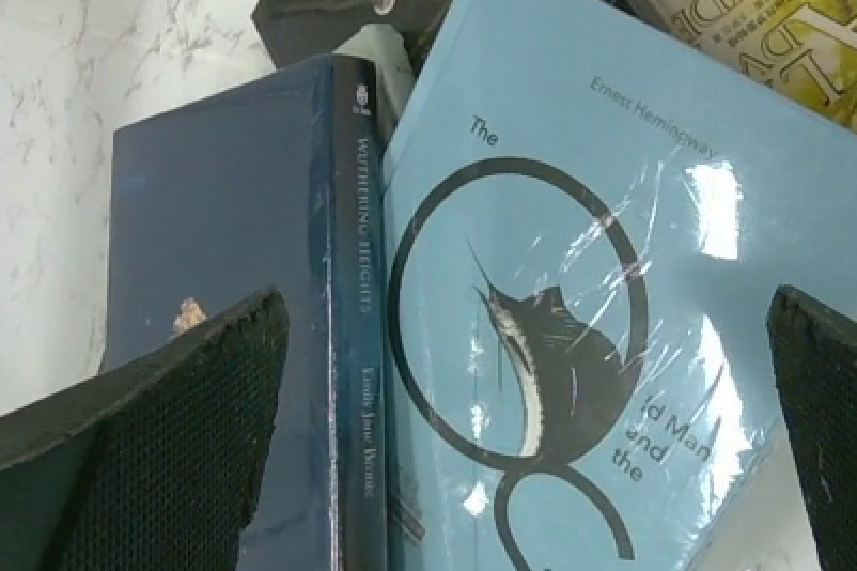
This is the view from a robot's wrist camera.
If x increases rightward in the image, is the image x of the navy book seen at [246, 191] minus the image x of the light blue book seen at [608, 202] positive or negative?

Negative

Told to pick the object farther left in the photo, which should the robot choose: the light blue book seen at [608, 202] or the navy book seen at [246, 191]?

The navy book

